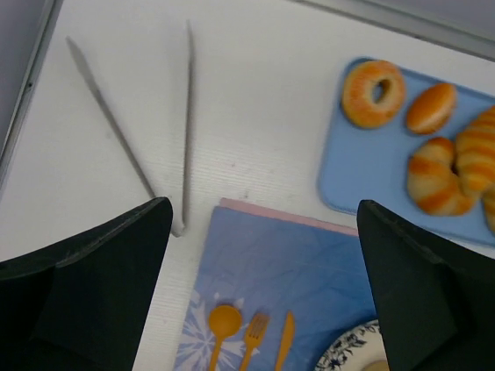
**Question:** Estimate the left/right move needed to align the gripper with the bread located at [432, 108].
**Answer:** 8 inches to the right

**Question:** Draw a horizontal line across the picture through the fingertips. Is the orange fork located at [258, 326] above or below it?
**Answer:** below

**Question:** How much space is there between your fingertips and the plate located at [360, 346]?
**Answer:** 15 inches

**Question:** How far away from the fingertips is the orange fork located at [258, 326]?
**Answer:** 13 inches

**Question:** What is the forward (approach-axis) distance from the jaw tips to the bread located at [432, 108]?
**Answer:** 10 inches

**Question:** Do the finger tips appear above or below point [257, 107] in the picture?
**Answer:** below

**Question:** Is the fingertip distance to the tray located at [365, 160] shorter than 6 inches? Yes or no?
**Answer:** no

